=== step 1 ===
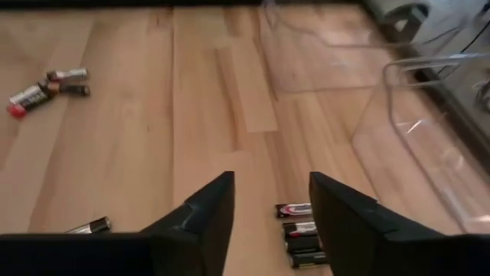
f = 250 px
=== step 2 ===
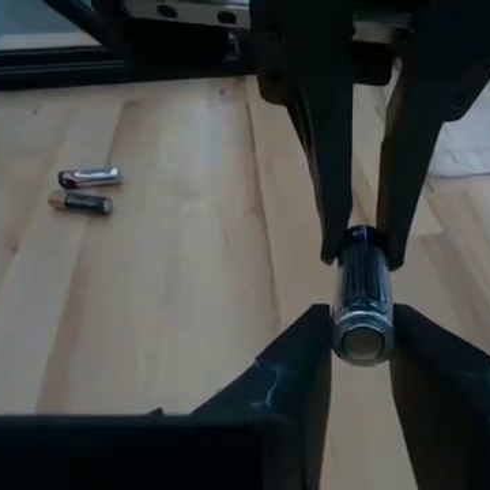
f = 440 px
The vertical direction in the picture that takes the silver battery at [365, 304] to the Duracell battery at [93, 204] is up.
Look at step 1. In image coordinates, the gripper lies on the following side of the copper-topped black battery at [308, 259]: left.
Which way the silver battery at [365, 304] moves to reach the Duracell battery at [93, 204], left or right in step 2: left.
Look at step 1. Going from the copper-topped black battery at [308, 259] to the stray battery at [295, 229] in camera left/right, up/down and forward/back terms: 1.1 cm to the left, 2.4 cm up and 1.3 cm forward.
